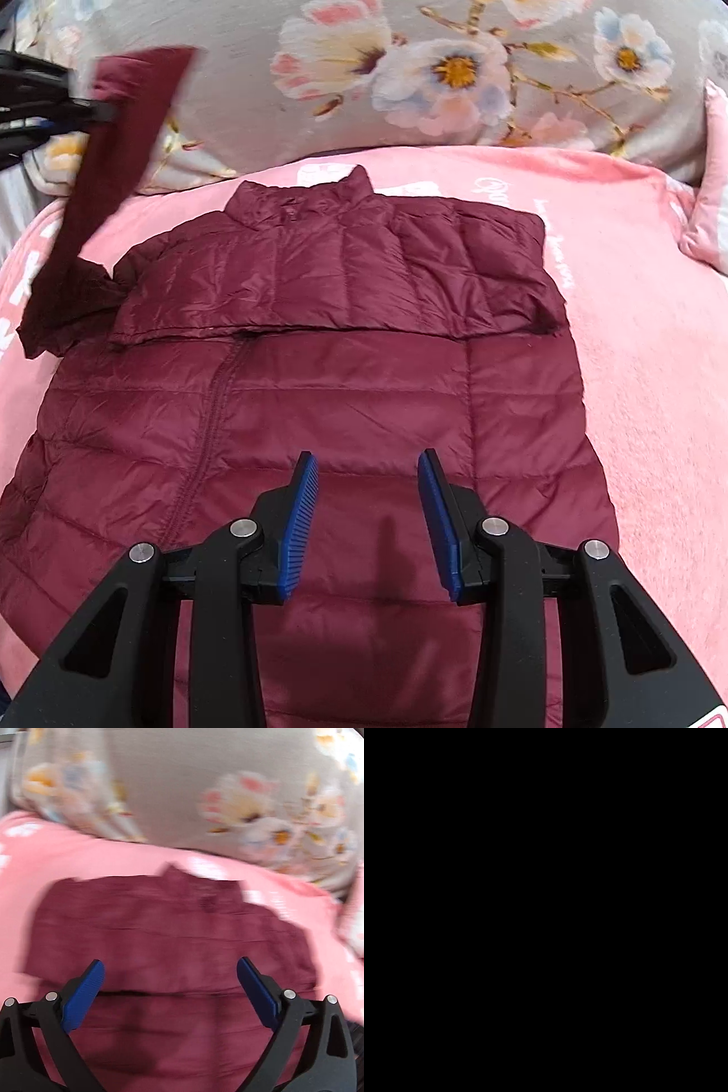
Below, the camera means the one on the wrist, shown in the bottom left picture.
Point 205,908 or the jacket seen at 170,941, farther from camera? Point 205,908
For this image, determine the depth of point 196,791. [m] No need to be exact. 0.34 m
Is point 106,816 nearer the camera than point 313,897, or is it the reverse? Point 106,816
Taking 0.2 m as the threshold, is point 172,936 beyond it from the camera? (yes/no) Yes
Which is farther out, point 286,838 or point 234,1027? Point 286,838
